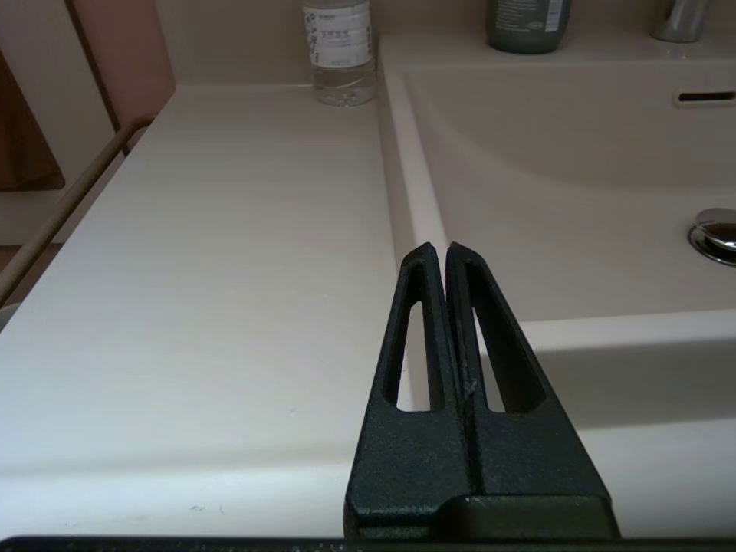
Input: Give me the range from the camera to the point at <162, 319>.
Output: 11.6 inches.
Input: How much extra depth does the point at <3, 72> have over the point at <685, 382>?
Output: 14.0 inches.
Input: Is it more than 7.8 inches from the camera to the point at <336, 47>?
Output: Yes.
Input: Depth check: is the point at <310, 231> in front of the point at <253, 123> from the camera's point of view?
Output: Yes.
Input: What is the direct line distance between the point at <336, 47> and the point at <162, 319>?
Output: 12.8 inches.
